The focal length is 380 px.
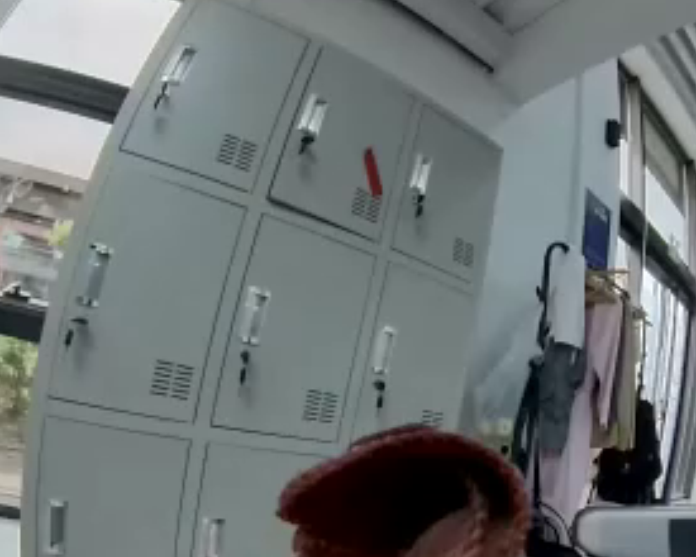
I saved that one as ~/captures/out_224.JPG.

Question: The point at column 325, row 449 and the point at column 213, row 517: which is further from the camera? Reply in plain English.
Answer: Probably the point at column 325, row 449.

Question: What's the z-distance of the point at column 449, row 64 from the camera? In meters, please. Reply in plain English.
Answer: Depth: 1.306 metres.

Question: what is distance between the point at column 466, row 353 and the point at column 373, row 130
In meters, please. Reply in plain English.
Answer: Somewhere around 0.605 metres.

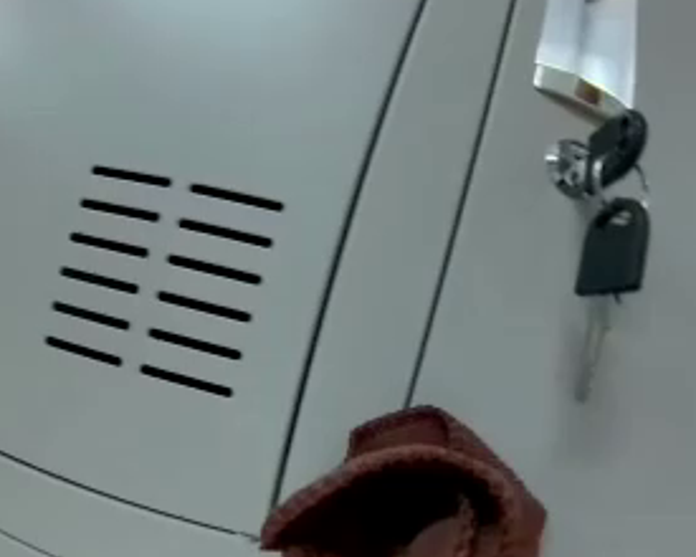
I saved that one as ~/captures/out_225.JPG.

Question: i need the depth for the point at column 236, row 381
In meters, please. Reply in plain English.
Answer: That's 0.100 metres.

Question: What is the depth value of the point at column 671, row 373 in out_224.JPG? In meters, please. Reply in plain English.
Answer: Approximately 2.301 metres.

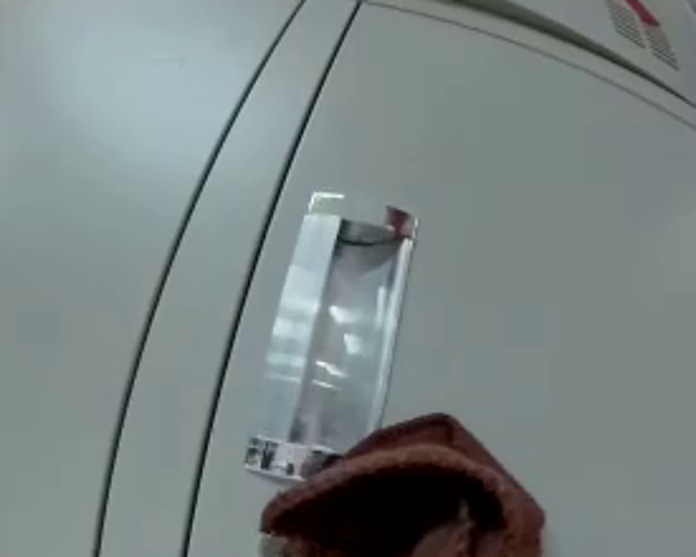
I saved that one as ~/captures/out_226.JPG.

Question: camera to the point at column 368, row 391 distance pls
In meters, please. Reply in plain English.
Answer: Maybe 0.119 metres.

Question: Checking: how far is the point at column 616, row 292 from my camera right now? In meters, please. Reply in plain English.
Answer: Approximately 0.140 metres.

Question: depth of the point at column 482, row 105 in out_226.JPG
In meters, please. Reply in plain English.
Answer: 0.169 metres, roughly.

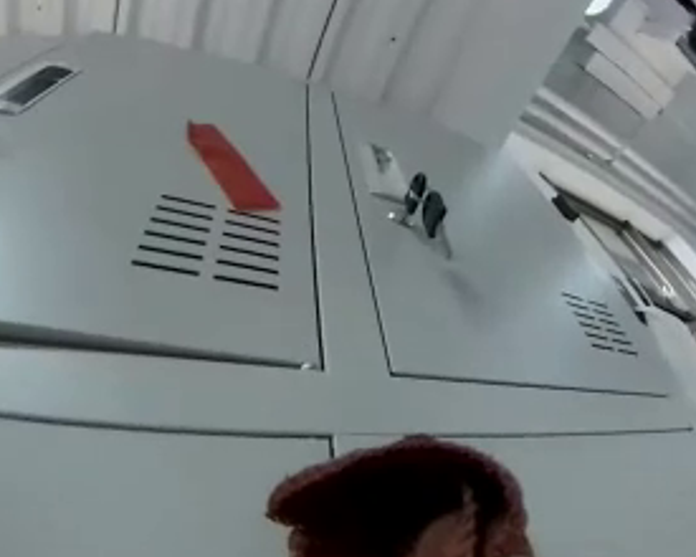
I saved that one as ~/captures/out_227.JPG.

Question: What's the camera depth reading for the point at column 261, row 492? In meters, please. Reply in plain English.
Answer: Approximately 0.127 metres.

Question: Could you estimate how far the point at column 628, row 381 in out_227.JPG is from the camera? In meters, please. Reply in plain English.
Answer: Estimated at 0.262 metres.

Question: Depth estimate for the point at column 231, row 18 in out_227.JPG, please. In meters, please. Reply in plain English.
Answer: That's 0.609 metres.

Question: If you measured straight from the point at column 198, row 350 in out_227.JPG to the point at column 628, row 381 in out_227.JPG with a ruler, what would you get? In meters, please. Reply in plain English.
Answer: Just about 0.322 metres.

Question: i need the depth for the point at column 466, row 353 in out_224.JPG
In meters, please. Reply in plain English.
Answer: The camera is 0.964 metres from the point at column 466, row 353 in out_224.JPG.

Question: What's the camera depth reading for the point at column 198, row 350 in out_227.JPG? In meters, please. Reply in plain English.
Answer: Close to 0.163 metres.

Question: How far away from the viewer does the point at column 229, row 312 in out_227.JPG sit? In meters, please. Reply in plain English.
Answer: Estimated at 0.183 metres.

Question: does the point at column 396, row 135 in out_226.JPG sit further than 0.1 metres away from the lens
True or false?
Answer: true

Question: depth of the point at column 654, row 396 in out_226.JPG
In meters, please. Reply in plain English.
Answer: Depth: 0.125 metres.

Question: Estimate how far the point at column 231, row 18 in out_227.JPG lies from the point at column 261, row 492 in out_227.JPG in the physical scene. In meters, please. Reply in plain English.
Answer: About 0.733 metres, straight-line.

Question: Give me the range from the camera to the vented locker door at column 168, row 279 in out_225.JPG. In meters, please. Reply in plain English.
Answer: 0.103 metres or so.

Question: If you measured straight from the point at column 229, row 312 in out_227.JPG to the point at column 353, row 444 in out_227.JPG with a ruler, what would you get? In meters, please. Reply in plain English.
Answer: About 0.086 metres, straight-line.

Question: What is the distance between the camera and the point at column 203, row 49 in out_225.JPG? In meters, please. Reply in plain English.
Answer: That's 0.109 metres.

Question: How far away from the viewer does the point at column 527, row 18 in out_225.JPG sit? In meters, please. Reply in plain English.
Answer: Close to 0.114 metres.

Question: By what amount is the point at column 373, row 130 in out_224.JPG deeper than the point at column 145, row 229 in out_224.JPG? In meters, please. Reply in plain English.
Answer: The point at column 373, row 130 in out_224.JPG is farther by 0.233 metres.

